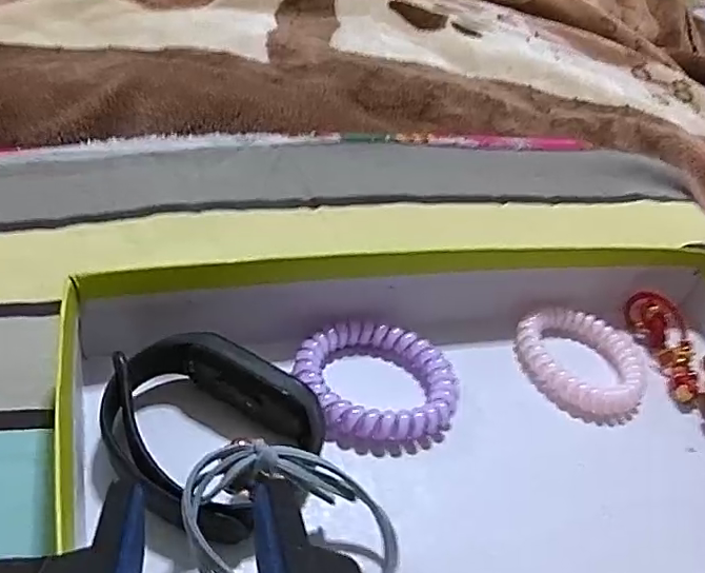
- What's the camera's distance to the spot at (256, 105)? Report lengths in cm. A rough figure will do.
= 48
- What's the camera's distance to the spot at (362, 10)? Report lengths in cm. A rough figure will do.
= 76
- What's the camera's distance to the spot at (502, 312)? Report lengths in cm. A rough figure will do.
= 24
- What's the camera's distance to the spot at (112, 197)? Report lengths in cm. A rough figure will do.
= 27
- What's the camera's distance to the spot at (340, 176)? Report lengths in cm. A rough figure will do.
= 31
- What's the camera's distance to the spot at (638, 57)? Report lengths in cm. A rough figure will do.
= 88
